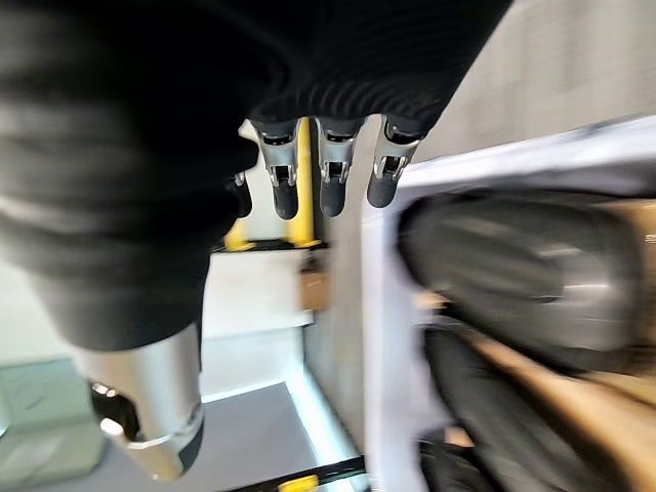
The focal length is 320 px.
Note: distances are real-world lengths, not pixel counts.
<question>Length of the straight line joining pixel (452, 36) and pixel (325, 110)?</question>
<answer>The actual distance between pixel (452, 36) and pixel (325, 110) is close to 0.028 metres.</answer>
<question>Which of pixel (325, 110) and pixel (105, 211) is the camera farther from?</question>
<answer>Looking at pixel (325, 110) and pixel (105, 211), the one further back is pixel (325, 110).</answer>
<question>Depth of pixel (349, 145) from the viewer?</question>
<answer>Looking through the camera, pixel (349, 145) is about 0.142 metres away.</answer>
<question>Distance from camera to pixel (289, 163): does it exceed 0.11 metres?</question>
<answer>Yes</answer>
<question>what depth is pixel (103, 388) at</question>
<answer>The range from the camera to pixel (103, 388) is 0.066 metres.</answer>
